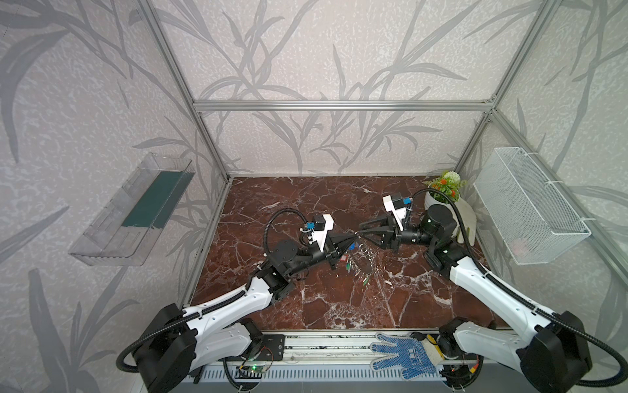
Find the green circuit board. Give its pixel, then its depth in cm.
(256, 368), 71.7 cm
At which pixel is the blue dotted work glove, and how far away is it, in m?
(413, 358), 0.726 m
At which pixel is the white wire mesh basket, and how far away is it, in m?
(532, 228), 0.788 m
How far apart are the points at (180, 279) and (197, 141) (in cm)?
56.9
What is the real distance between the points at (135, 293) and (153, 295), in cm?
7.0
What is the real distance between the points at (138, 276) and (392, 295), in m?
0.82
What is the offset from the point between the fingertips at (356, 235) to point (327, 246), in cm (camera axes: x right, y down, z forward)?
-7.7, 2.1, -5.2
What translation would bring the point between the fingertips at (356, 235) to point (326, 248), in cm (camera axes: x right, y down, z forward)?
-7.9, 2.5, -5.0
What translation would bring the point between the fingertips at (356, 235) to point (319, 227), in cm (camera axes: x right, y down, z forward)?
-9.6, -3.2, -7.8
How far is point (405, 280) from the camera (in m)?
0.90
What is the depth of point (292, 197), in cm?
116.1
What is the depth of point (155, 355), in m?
0.42
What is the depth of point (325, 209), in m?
1.11
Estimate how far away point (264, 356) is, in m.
0.73
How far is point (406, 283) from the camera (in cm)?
89.3
